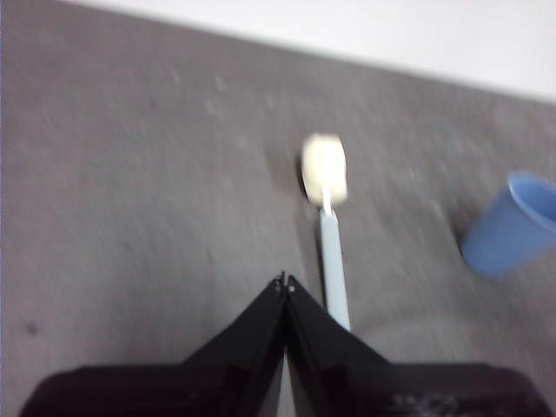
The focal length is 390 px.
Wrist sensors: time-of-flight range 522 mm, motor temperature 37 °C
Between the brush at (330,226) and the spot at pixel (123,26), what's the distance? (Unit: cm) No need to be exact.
I get 48 cm.
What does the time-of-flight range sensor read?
522 mm
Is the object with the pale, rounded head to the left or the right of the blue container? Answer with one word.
Left
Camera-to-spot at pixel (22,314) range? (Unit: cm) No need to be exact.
Around 29 cm.
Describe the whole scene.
A slightly blurry view looks down on a dark grey surface with scattered light specks and a white area beyond its far edge. A brush-like utensil with a cream head and a light grey handle lies near the middle, and a blue cup is at the right edge. The dark gripper is at the bottom of the view.
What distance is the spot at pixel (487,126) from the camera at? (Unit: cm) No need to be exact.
It's 76 cm away.
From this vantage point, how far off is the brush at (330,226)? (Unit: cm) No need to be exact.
Its depth is about 42 cm.
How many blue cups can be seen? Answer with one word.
One
